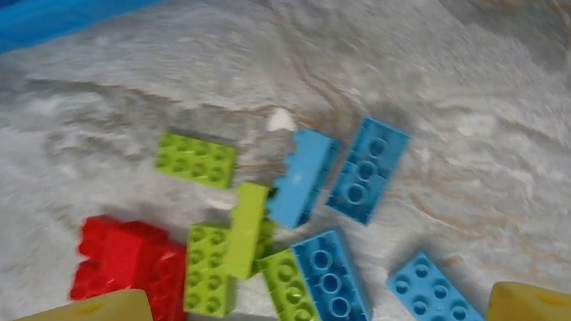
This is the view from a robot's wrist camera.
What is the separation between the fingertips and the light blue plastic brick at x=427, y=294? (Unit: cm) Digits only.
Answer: 16.3
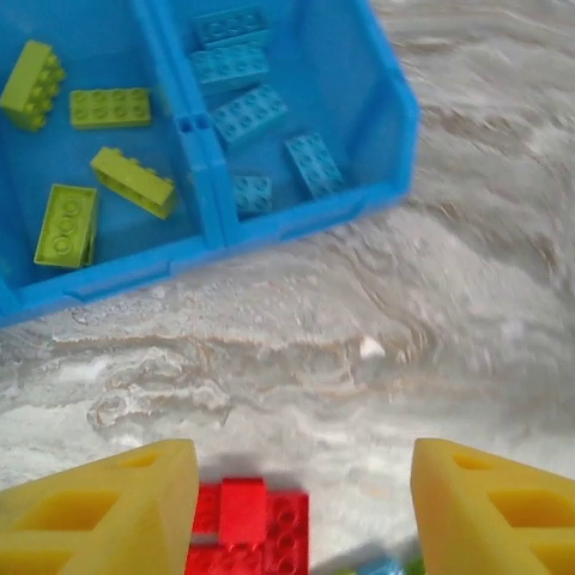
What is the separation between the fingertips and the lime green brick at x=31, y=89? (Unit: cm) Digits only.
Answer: 39.6
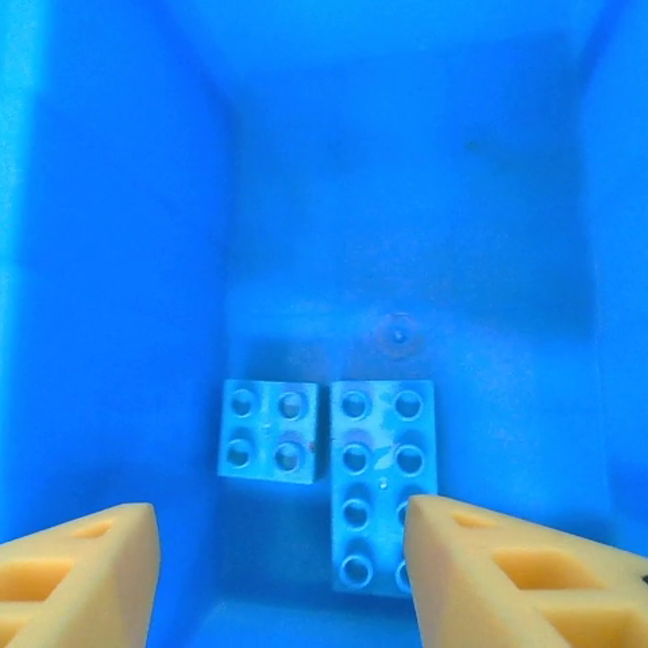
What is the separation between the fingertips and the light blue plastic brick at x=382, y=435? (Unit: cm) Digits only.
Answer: 7.4
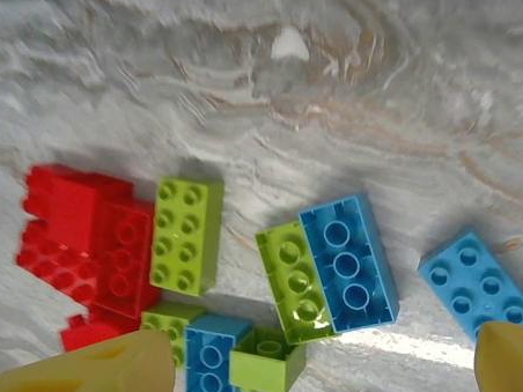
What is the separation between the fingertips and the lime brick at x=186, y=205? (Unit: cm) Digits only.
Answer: 16.6
